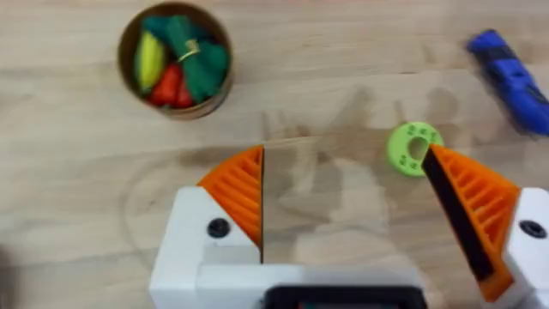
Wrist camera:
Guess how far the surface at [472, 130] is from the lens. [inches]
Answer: around 19.8 inches
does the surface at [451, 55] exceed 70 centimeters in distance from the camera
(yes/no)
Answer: no
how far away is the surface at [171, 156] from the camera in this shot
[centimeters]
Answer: around 44.3 centimeters
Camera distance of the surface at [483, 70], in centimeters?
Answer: around 51.3 centimeters
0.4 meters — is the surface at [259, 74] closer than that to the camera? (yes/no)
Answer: no
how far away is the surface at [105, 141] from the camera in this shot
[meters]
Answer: around 0.434 meters
